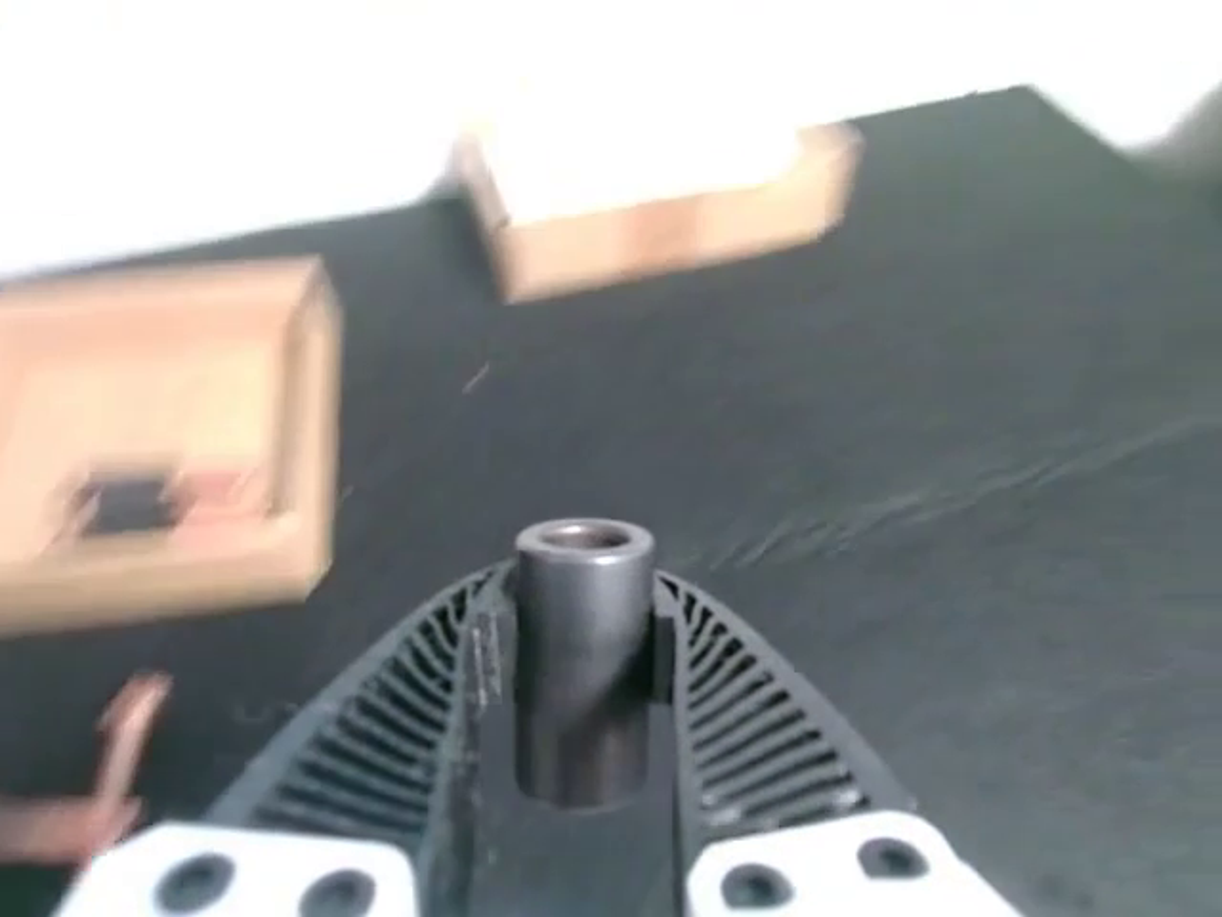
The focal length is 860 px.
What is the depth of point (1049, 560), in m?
0.357
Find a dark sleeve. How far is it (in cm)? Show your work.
Pixel: (579, 660)
Endpoints: (585, 518), (585, 807)
Size in pixels = 807 - 518 = 289 px
Real size ≈ 4.1 cm
Depth = focal length * real size / size in pixels = 860 * 4.1 / 289 = 12.2 cm
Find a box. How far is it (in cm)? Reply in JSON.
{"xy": [172, 363], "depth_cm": 42.4}
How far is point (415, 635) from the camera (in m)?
0.111
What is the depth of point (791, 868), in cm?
7.6
